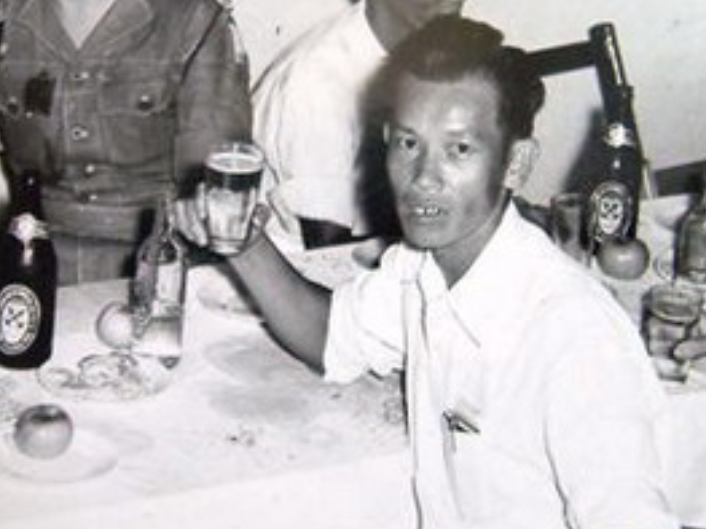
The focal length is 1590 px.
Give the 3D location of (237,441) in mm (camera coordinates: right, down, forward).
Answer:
(-187, 287, 2570)

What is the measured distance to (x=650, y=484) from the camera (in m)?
2.21

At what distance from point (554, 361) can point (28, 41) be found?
194cm

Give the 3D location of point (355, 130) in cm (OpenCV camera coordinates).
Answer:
(1, -34, 407)

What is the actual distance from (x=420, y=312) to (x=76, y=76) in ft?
4.90

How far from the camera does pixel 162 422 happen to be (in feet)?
8.58

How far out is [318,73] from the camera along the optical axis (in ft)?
13.2

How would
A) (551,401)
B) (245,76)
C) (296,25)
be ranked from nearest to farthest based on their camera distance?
(551,401), (245,76), (296,25)

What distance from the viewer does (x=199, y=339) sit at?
2.94 m

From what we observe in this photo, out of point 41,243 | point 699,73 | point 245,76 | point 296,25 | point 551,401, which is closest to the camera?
point 551,401

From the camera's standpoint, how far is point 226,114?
12.6 feet

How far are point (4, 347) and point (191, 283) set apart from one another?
0.52 m

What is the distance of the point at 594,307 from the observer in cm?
234

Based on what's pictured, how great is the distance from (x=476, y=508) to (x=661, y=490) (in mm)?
322

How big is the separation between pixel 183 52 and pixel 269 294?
3.96 feet

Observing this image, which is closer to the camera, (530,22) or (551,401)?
(551,401)

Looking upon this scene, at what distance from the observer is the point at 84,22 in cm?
377

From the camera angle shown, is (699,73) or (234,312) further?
(699,73)

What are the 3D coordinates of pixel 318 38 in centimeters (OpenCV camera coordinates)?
(-9, -58, 408)

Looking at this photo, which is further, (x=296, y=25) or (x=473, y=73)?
(x=296, y=25)

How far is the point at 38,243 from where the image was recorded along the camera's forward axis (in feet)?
9.14

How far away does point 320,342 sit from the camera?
2.79 metres

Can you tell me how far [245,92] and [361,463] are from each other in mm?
1568
